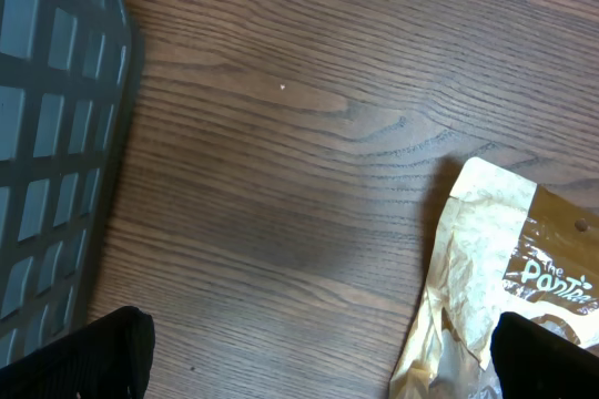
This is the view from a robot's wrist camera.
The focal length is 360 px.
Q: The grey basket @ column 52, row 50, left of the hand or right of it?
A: Left
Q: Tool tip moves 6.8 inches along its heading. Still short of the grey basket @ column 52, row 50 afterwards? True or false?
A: False
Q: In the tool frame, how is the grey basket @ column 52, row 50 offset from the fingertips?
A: Left 4.0 inches, then up 2.5 inches, then forward 3.1 inches
